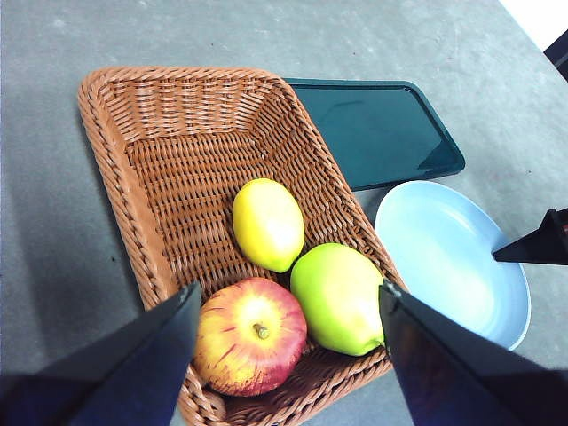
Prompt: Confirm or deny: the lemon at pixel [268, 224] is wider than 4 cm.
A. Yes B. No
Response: A

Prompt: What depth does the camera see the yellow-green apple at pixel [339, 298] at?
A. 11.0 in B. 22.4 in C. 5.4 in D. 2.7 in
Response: A

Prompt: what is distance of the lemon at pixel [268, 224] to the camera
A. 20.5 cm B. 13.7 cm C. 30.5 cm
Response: C

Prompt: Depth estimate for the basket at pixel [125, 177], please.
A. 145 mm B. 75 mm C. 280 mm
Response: C

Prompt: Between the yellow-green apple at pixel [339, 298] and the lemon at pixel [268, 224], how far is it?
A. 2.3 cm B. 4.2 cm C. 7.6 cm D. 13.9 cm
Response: C

